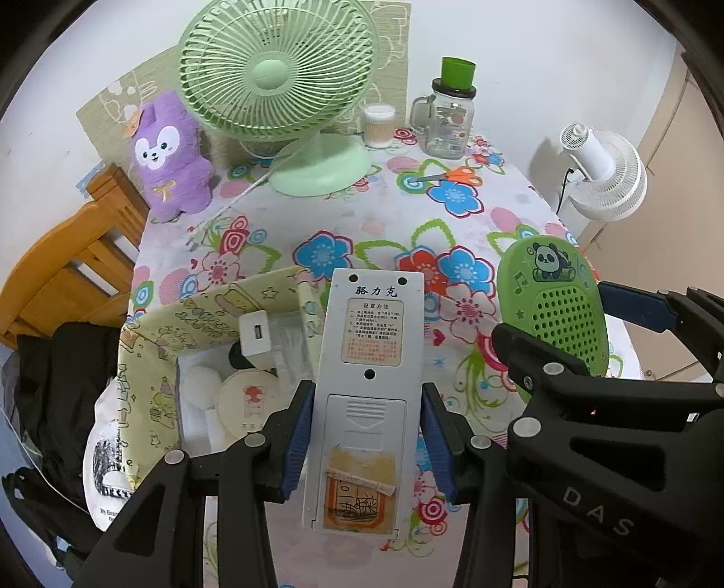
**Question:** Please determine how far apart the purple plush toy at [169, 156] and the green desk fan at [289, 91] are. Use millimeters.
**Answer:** 246 millimeters

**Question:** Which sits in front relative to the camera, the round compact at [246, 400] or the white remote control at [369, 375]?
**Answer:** the white remote control

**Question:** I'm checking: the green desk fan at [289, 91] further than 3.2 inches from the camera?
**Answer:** yes

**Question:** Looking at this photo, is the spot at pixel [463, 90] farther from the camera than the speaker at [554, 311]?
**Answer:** yes

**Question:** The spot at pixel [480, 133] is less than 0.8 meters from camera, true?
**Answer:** yes

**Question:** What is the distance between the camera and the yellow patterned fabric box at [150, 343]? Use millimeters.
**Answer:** 224 millimeters

